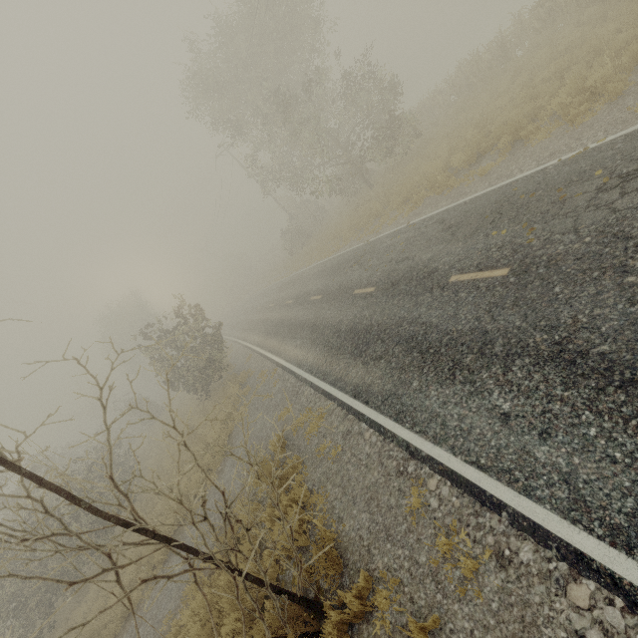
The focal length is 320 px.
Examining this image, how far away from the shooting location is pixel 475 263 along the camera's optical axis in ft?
23.4

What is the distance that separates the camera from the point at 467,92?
20.0 meters

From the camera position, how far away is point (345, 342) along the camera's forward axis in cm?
995

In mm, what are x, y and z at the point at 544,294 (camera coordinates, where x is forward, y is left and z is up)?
(5086, -3600, 389)

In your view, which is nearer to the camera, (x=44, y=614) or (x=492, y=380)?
(x=492, y=380)

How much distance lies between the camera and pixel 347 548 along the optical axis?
5.25 meters

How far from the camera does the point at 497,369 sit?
4.91 m

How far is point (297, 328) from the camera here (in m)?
15.2

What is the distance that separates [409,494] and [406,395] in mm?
1794

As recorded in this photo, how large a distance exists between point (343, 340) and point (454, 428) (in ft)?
18.0

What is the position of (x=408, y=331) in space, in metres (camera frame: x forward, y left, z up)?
(7.52, -2.10, -0.29)

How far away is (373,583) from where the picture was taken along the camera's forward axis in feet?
14.9

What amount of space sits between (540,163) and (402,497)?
870 centimetres

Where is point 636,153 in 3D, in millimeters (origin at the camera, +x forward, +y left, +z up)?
(5602, -5575, 2915)

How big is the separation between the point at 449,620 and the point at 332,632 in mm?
1515

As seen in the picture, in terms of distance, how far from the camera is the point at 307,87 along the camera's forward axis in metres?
16.3

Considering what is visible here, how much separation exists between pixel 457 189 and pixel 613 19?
712 cm

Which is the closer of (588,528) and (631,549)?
(631,549)

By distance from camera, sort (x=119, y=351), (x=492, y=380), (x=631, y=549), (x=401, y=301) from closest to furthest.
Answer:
(x=631, y=549) → (x=492, y=380) → (x=401, y=301) → (x=119, y=351)

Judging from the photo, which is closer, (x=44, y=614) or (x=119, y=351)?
(x=44, y=614)

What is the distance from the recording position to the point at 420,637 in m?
3.52

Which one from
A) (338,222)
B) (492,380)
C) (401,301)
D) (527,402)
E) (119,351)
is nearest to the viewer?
(527,402)

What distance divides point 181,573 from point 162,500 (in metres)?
12.1
